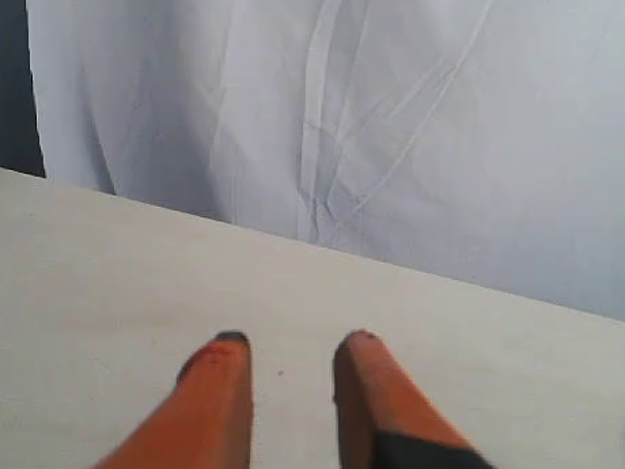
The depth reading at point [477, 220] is eighty-one centimetres.
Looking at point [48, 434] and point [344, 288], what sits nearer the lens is point [48, 434].
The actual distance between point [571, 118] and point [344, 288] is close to thirty-five centimetres.
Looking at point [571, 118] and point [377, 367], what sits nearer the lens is point [377, 367].
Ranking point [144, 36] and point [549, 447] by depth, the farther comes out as point [144, 36].
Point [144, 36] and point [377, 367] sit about seventy-one centimetres from each other.
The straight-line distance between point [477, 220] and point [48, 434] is fifty-eight centimetres.
